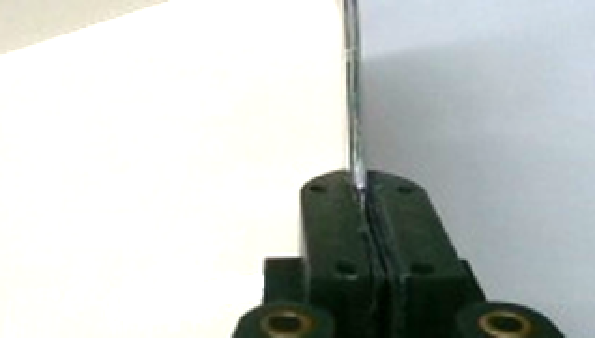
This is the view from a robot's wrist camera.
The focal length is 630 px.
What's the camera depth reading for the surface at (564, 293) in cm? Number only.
12.9

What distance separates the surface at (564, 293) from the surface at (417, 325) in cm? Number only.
6.8

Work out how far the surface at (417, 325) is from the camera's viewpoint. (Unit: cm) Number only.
7.6

